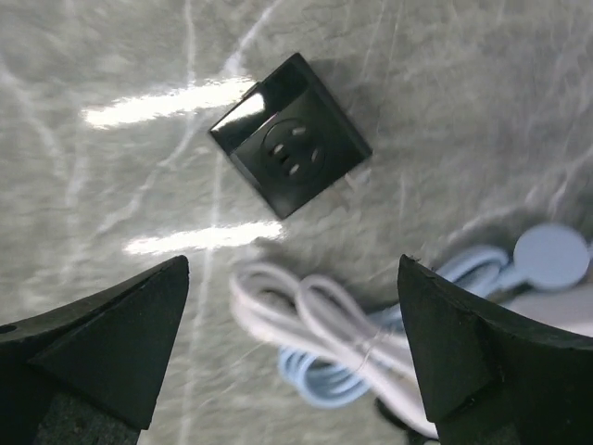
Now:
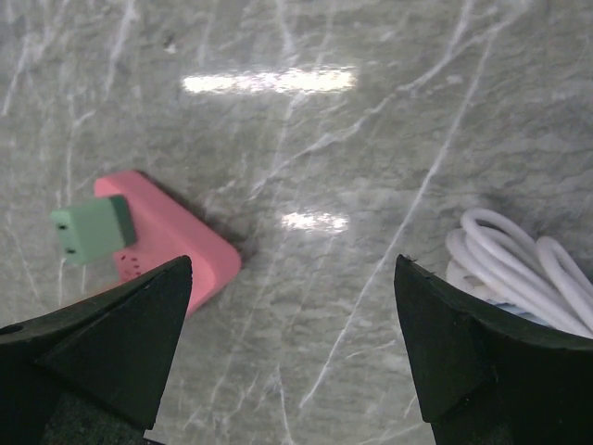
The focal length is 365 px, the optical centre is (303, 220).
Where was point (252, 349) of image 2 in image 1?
hidden
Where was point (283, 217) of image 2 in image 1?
hidden
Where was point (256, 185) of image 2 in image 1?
[62, 271]
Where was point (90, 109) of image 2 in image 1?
out of view
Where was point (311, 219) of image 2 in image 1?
hidden
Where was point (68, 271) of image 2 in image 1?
out of view
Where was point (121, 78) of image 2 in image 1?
out of view
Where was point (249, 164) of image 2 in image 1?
[50, 252]
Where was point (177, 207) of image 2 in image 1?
out of view
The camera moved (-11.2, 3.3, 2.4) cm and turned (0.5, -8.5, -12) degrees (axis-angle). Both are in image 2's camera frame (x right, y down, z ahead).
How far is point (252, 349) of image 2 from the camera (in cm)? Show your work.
Match in image 1: hidden, so can't triangulate
Estimated depth ~ 33.3 cm
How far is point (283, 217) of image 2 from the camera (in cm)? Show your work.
Match in image 1: hidden, so can't triangulate
Estimated depth ~ 28.4 cm
